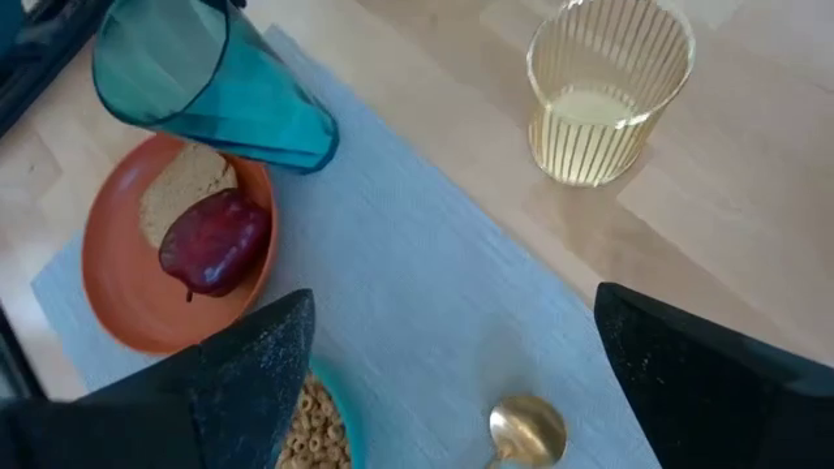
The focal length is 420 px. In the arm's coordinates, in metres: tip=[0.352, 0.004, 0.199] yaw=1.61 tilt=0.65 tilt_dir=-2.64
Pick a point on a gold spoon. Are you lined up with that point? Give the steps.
Gold spoon: at (528, 430)
Spot straight below the gripper: (521, 315)
Offset right in the image ≈ 0.002 m
Offset up in the image ≈ -0.071 m
Image right, in the arm's axes = (cos(yaw), sin(yaw)) = (cos(1.61), sin(1.61)) = (-0.039, 0.999)
Image up, in the arm's axes = (-sin(yaw), cos(yaw)) = (-0.999, -0.039)
Move = offset right × image right + offset up × image up = 0.002 × (-0.039, 0.999) + (-0.071) × (-0.999, -0.039) = (0.071, 0.005) m
Goal = tip + move = (0.352, 0.004) + (0.071, 0.005) = (0.423, 0.009) m
Distance to move = √(0.071² + 0.005²) = 0.071 m
Lined up (within 0.02 m)? 0.071 ≥ 0.02, so no
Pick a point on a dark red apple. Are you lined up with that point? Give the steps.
Dark red apple: at (215, 240)
Spot straight below the gripper: (521, 315)
Offset right in the image ≈ -0.206 m
Offset up in the image ≈ 0.052 m
Image right, in the arm's axes = (cos(yaw), sin(yaw)) = (cos(1.61), sin(1.61)) = (-0.039, 0.999)
Image up, in the arm's axes = (-sin(yaw), cos(yaw)) = (-0.999, -0.039)
Move = offset right × image right + offset up × image up = -0.206 × (-0.039, 0.999) + 0.052 × (-0.999, -0.039) = (-0.044, -0.208) m
Goal = tip + move = (0.352, 0.004) + (-0.044, -0.208) = (0.308, -0.204) m
Distance to move = √((-0.044)² + (-0.208)²) = 0.213 m
Lined up (within 0.02 m)? 0.213 ≥ 0.02, so no
